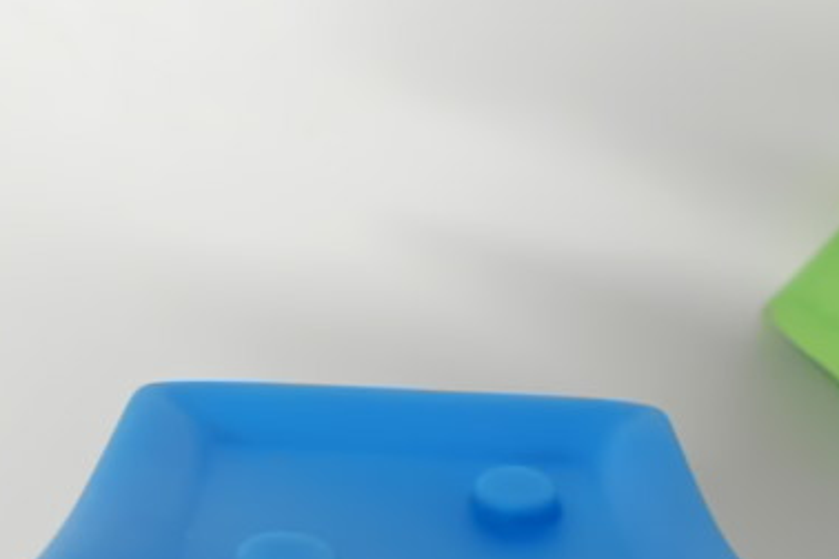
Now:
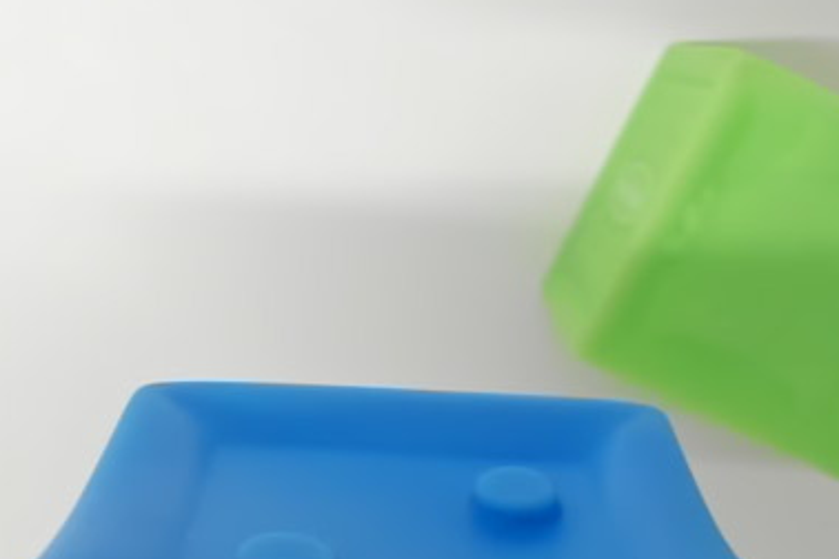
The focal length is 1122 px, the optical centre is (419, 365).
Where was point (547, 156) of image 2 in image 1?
[805, 186]
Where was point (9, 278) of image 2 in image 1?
[240, 156]
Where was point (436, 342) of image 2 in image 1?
[636, 337]
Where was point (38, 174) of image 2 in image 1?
[306, 60]
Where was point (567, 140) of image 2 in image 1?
[829, 176]
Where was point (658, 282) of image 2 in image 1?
out of view
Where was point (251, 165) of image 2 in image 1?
[519, 113]
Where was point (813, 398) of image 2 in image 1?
out of view
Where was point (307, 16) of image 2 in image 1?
out of view
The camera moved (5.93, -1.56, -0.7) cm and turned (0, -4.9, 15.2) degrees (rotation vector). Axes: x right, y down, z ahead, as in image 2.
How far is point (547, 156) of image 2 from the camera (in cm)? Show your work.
Same point in image 1: (805, 186)
Lens distortion: small
Corrected for the turn = (805, 186) rotated by (0, 4.9, -15.2) degrees = (851, 69)
Parallax in x = 851 - 547 = 304 px
Pixels from centre = 851 - 419 = 432 px
Depth = (focal length * move right - pixels from centre * move ahead) / parallax = (1122 * 5.93 - 432 * (-0.7)) / 304 = (6653.46 - (-302.4)) / 304 = 6955.86 / 304 = 22.9 cm
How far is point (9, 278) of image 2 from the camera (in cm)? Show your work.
Same point in image 1: (240, 156)
Lens distortion: small
Corrected for the turn = (240, 156) rotated by (0, 4.9, -15.2) degrees = (288, 200)
Parallax in x = 288 - 9 = 279 px
Pixels from centre = 288 - 419 = -131 px
Depth = (focal length * move right - pixels from centre * move ahead) / parallax = (1122 * 5.93 - (-131) * (-0.7)) / 279 = (6653.46 - 91.7) / 279 = 6561.76 / 279 = 23.5 cm
